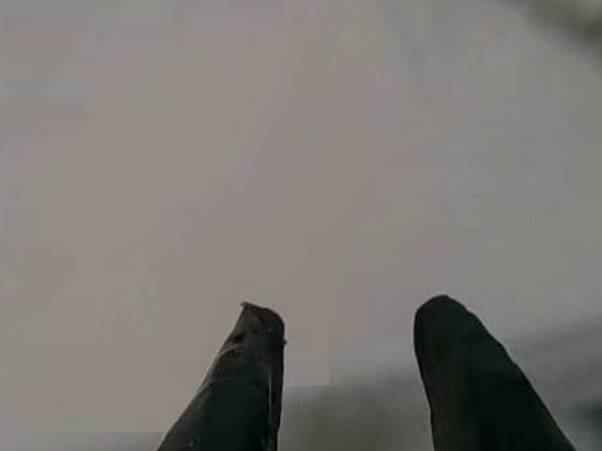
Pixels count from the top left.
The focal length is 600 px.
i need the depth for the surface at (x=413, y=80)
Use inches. About 16.0 inches.
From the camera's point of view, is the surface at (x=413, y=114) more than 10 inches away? yep
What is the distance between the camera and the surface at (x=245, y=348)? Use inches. Close to 3.4 inches.
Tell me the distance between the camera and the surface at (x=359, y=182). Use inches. Approximately 15.1 inches.
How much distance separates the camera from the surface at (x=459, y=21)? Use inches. I'd estimate 16.4 inches.
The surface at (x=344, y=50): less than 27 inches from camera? yep
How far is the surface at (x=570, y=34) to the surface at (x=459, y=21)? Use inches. Just about 2.8 inches.
